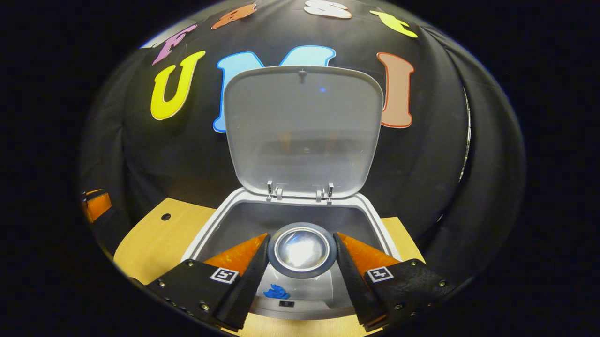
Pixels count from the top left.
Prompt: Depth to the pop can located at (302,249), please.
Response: 11 centimetres

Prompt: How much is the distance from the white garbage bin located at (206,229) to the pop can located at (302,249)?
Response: 11 centimetres

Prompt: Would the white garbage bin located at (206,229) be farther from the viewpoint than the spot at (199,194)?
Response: No

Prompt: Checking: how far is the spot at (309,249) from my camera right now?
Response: 11 centimetres

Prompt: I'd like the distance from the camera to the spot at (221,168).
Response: 45 centimetres

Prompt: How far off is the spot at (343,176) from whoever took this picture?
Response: 20 centimetres

